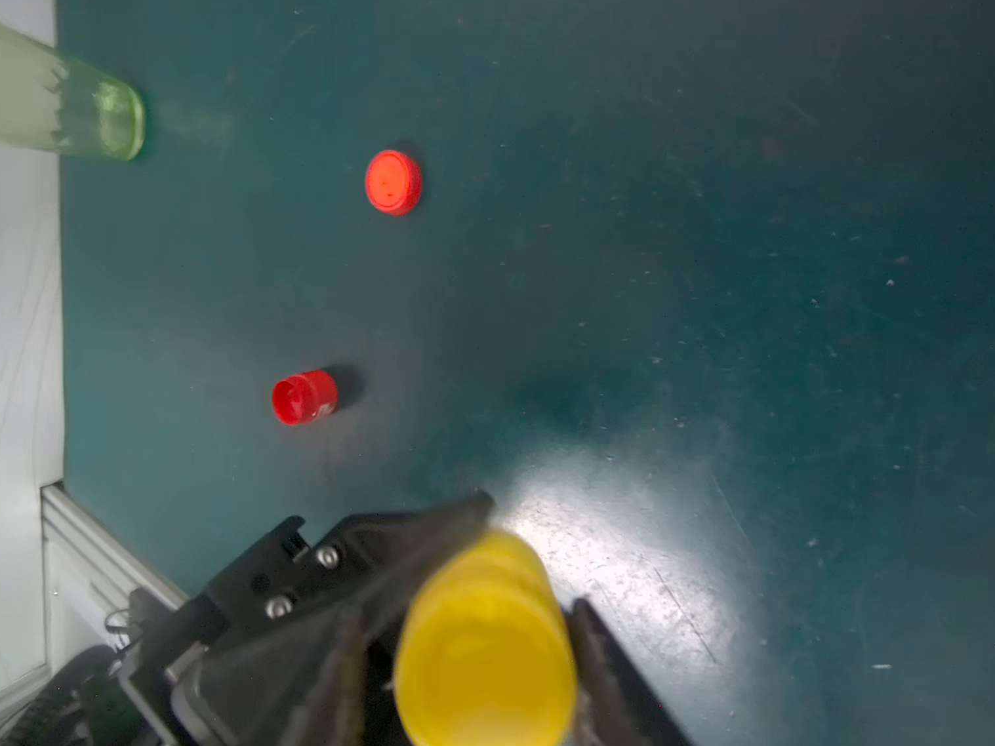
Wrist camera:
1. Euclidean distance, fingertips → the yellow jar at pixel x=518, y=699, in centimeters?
2.2 cm
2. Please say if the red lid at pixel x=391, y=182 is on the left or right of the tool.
Left
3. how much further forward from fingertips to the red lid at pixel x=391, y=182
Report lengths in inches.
8.9 in
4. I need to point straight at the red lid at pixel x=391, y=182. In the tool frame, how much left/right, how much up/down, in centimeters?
4.0 cm to the left / 6.7 cm up
